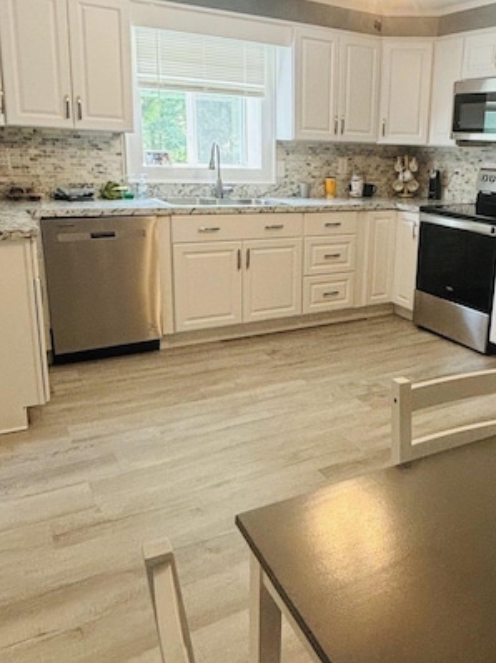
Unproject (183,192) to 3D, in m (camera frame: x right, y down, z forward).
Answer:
(-0.43, -1.05, 4.38)

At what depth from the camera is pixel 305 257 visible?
4.21 meters

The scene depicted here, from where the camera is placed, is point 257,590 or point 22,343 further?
point 22,343

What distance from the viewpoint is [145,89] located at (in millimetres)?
4101

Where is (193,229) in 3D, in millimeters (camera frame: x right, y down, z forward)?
(-314, -685, 3835)

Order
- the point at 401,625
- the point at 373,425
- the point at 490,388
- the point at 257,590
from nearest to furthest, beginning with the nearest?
the point at 401,625
the point at 257,590
the point at 490,388
the point at 373,425

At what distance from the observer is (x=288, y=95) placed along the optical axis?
168 inches

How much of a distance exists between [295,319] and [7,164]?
7.01 ft

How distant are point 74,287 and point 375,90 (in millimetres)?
2739

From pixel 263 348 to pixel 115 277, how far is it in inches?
42.0

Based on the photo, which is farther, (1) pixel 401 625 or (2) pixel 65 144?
(2) pixel 65 144

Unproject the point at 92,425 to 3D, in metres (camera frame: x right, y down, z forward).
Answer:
(-0.71, 0.43, 3.05)

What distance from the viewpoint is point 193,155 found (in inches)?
172

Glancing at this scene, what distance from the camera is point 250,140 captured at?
14.8 ft

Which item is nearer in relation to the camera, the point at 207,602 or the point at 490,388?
the point at 490,388

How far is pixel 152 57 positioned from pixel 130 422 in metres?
2.52

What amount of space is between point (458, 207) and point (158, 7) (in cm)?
249

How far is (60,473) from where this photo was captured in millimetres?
2648

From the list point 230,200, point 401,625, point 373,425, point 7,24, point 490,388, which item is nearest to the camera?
point 401,625

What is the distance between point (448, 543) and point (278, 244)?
3.30 m

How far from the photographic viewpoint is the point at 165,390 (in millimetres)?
3429

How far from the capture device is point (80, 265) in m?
3.62

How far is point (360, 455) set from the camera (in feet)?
8.61
